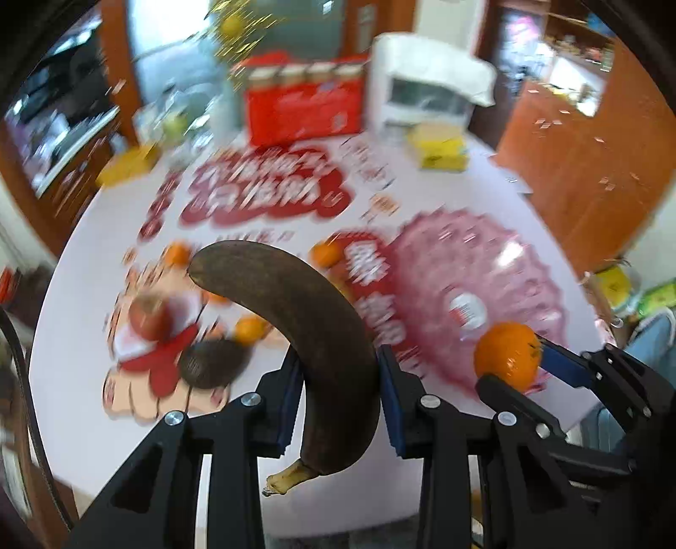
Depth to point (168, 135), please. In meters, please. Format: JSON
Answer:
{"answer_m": 0.486}
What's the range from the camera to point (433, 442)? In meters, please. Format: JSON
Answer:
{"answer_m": 0.060}
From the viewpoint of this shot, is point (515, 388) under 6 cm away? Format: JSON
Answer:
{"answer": false}
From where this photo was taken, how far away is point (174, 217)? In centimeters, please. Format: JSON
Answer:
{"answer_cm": 40.5}
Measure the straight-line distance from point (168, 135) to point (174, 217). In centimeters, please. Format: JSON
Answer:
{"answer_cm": 30.6}
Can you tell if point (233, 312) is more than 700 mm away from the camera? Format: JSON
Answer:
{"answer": false}
